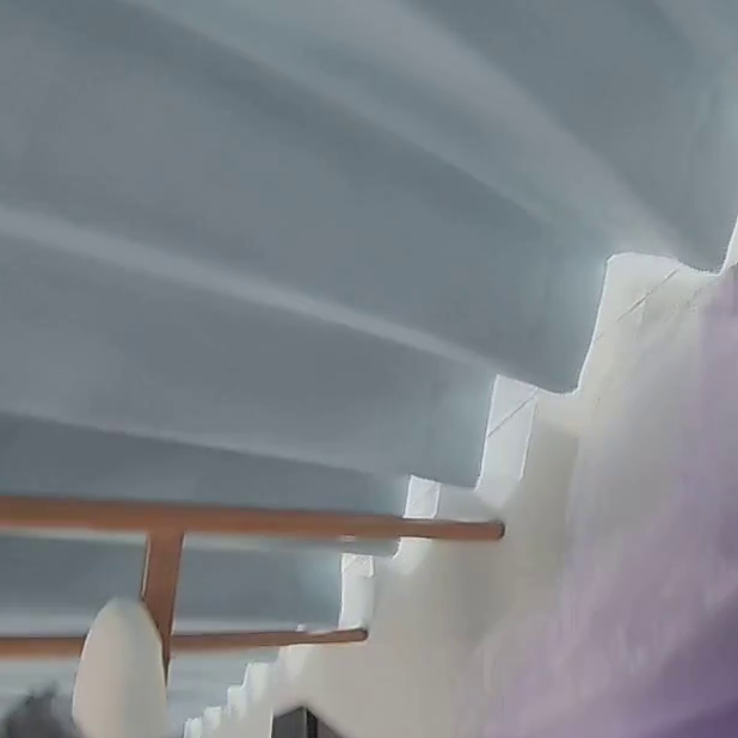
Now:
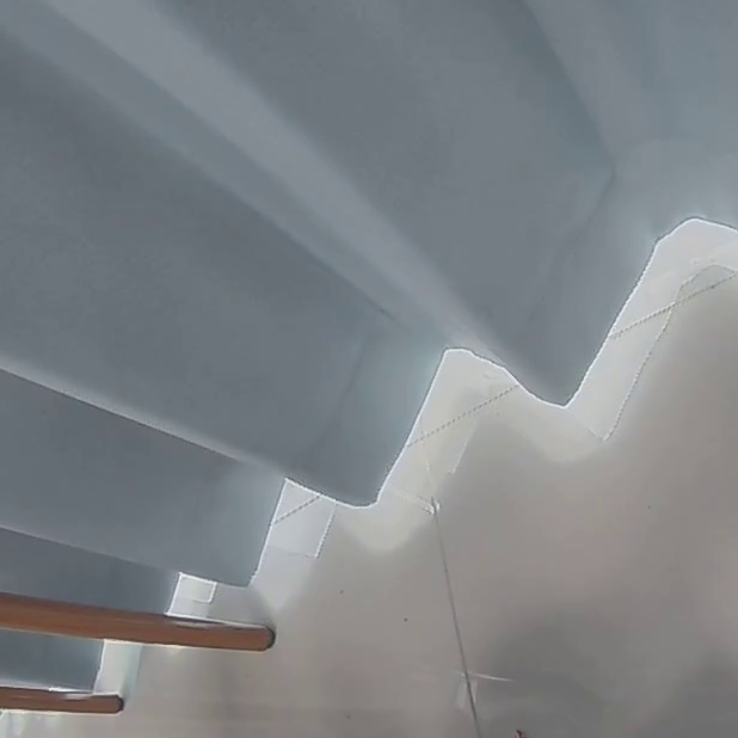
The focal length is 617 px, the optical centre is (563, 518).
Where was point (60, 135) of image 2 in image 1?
[312, 132]
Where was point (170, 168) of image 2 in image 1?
[392, 145]
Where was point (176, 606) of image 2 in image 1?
[424, 510]
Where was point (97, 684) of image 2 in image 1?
[343, 616]
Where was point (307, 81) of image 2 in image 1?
[499, 59]
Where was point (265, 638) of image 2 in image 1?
[497, 529]
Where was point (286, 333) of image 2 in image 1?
[491, 258]
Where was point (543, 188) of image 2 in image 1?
[668, 105]
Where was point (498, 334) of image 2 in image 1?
[656, 224]
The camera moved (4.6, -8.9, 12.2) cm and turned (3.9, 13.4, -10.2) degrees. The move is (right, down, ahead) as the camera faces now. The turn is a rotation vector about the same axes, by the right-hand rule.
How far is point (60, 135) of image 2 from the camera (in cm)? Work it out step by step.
In image 1: (312, 132)
Lens distortion: too large to triangulate
Estimated depth ≈ 23.3 cm
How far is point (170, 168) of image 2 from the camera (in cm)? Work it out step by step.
In image 1: (392, 145)
Lens distortion: too large to triangulate
Estimated depth ≈ 28.8 cm
